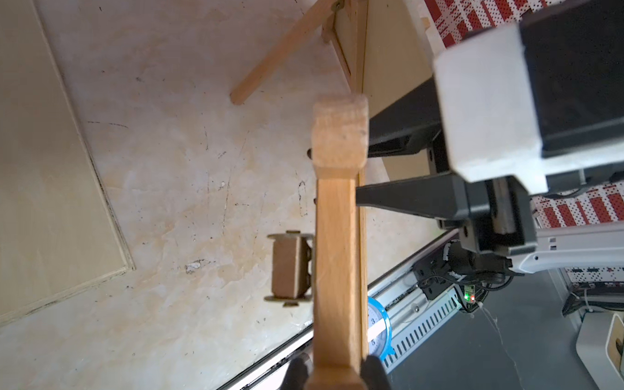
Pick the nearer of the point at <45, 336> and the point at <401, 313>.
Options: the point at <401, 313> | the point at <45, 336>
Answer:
the point at <45, 336>
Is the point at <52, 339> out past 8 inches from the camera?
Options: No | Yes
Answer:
Yes
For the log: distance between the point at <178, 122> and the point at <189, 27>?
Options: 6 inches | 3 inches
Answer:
6 inches
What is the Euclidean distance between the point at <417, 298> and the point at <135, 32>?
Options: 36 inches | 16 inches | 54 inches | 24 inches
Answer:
24 inches
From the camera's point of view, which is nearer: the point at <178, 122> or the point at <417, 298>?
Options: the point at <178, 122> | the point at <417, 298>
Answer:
the point at <178, 122>
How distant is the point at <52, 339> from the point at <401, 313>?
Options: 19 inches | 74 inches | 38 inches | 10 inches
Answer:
19 inches
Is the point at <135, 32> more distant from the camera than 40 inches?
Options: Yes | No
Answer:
No
